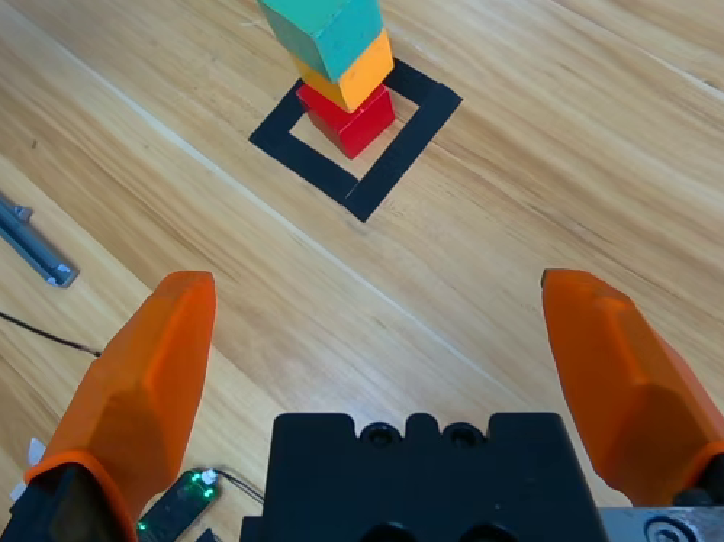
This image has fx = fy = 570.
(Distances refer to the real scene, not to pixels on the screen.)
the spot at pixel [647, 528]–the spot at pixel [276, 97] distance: 35.8 centimetres
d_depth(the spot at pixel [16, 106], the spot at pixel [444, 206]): 7.3 centimetres
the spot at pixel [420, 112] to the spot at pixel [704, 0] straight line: 18.7 centimetres
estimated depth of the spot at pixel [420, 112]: 36.4 centimetres
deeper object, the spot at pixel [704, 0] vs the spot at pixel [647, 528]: the spot at pixel [704, 0]
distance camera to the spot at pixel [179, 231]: 37.8 centimetres
